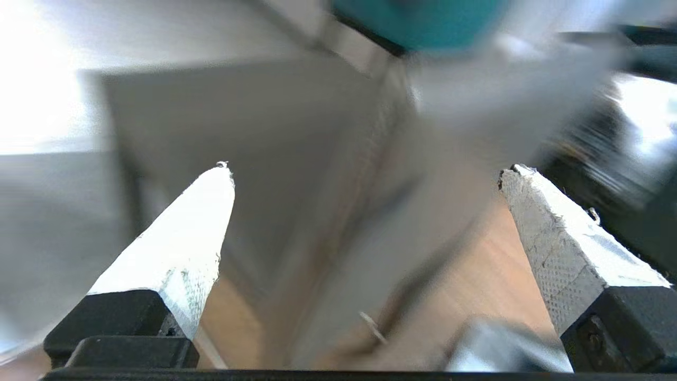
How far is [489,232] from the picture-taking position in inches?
52.13

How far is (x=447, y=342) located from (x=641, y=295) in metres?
0.980

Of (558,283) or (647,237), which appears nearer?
(558,283)

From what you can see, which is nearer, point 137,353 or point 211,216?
point 137,353

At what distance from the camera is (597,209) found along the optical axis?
137.5 centimetres

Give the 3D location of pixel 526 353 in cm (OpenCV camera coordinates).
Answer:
(34.4, 29.6, 62.6)

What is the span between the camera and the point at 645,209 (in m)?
1.294

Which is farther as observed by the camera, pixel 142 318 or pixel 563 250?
pixel 563 250

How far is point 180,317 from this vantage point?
0.084 meters

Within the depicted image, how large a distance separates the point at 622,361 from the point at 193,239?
10.1 cm

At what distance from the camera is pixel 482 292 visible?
1105 millimetres

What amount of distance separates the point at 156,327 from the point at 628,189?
5.483 feet

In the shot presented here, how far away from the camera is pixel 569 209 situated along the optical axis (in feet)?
0.327

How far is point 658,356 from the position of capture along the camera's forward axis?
6.4cm

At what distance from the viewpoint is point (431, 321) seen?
976 millimetres

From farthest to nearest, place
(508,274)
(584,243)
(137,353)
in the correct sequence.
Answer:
1. (508,274)
2. (584,243)
3. (137,353)

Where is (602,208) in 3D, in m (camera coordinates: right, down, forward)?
(1.058, 0.066, 1.371)

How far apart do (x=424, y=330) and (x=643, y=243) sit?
3.488ft

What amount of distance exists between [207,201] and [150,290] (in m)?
0.035

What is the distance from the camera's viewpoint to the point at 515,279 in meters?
1.196

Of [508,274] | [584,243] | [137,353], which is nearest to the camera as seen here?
[137,353]

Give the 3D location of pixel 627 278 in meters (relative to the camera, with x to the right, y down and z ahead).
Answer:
(0.065, 0.019, 0.077)

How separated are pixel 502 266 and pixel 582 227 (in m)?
1.260
